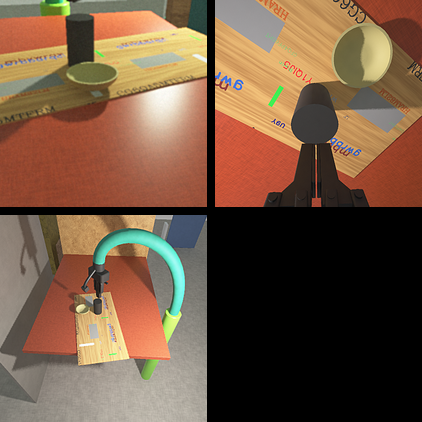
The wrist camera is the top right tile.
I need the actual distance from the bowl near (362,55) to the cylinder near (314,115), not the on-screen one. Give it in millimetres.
119 millimetres.
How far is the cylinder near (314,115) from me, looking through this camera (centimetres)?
13.0 centimetres.
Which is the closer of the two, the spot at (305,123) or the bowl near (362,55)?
The spot at (305,123).
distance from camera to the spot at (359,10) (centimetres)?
16.9 centimetres.
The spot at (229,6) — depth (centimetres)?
16.5 centimetres.
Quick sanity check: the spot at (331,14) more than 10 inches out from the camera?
No.
